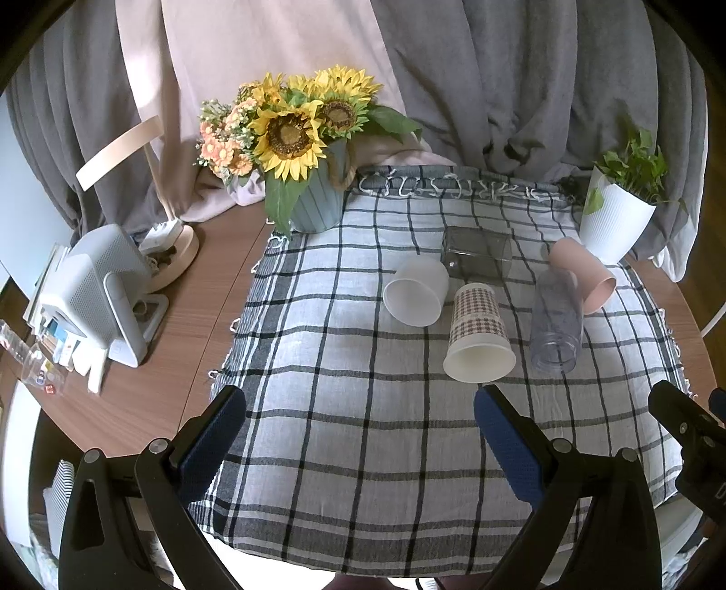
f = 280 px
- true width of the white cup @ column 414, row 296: 0.063 m.
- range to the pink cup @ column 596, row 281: 0.268 m.
